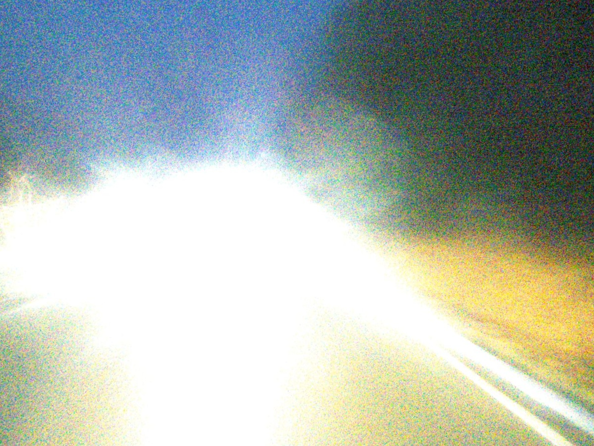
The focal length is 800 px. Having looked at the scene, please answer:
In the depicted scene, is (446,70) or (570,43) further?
(446,70)

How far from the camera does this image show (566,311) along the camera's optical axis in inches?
418

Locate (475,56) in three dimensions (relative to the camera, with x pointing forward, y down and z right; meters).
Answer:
(23.11, -4.59, 5.15)

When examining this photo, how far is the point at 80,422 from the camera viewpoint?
6.12 metres

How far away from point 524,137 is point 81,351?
1622 cm

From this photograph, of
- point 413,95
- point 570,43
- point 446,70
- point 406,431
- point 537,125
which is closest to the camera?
point 406,431

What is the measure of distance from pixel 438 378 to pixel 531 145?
14739 millimetres

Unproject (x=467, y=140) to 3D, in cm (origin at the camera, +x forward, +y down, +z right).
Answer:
(2788, -273, 595)

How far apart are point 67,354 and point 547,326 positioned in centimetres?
604

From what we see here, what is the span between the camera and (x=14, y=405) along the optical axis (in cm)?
667

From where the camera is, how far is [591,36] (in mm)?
16779

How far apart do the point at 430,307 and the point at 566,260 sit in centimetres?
229

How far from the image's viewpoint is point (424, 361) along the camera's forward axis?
8.94m

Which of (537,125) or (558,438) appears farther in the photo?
(537,125)

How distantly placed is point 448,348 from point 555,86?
13.1 meters

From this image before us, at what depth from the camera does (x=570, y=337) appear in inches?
380

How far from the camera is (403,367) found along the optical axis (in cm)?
846

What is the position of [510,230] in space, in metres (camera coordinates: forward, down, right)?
(17.99, 0.16, 4.81)

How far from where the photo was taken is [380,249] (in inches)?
1160

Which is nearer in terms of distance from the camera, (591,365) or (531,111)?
(591,365)

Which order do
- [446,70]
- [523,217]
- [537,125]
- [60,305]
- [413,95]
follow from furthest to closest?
[413,95]
[446,70]
[537,125]
[523,217]
[60,305]

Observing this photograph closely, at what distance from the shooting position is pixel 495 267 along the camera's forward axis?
15.9 meters

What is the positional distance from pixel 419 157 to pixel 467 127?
6.79 m
